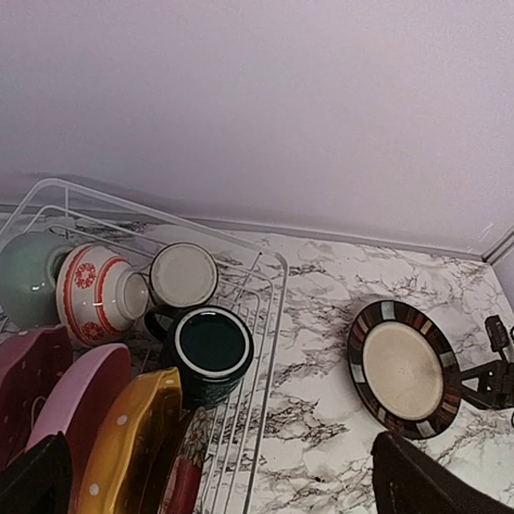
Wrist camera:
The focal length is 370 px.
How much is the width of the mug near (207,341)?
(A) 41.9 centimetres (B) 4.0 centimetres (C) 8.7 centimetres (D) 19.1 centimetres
(C)
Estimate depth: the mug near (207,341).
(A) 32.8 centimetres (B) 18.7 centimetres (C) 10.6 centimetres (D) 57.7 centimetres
(A)
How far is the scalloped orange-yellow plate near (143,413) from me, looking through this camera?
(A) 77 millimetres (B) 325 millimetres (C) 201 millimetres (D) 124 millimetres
(C)
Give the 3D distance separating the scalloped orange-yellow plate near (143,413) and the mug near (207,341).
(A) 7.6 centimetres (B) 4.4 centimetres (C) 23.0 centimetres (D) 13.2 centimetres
(D)
